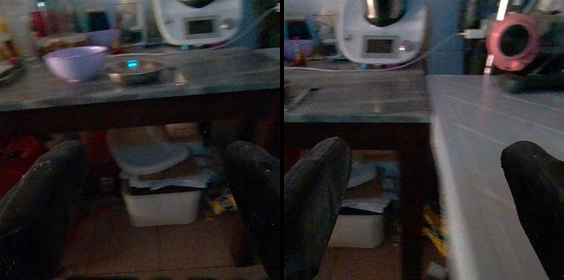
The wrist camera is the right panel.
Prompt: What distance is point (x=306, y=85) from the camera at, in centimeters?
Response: roughly 56.4 cm

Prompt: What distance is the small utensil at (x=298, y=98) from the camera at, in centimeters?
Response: roughly 48.8 cm

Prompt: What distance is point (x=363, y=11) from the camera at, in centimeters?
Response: roughly 71.2 cm

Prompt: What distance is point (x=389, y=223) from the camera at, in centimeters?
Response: roughly 91.3 cm

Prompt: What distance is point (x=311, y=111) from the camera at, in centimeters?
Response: roughly 44.0 cm

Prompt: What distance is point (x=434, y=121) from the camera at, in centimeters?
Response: roughly 45.1 cm

